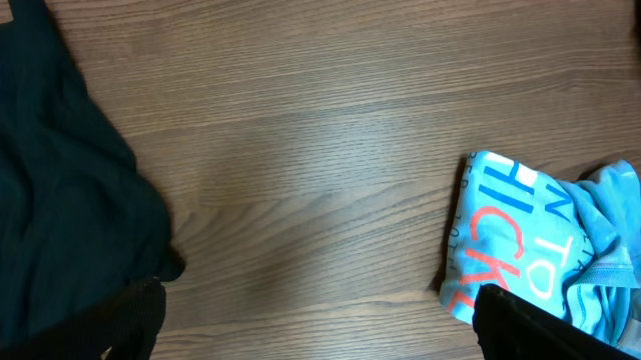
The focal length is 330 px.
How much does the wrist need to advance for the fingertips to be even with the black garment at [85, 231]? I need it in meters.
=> 0.183m.
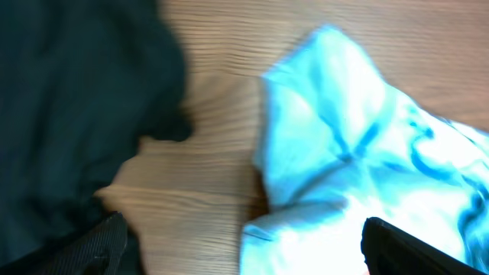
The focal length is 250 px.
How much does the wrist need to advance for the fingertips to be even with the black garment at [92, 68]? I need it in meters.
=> 0.154m.
